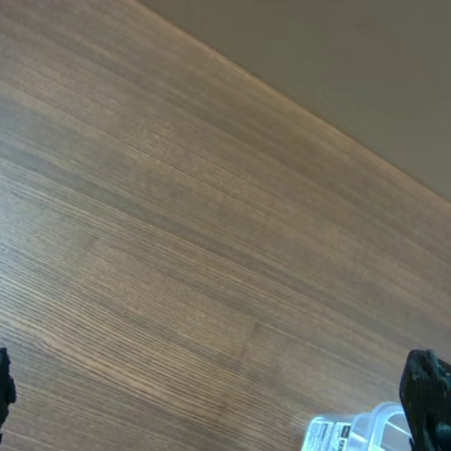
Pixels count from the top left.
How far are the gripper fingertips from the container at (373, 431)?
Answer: ~23.9cm
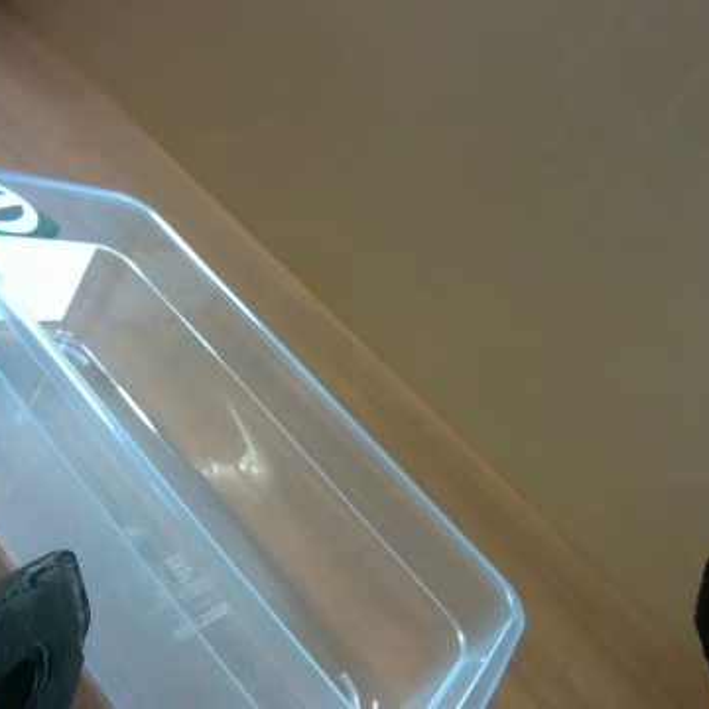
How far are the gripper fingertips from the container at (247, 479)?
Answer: ~31.4cm
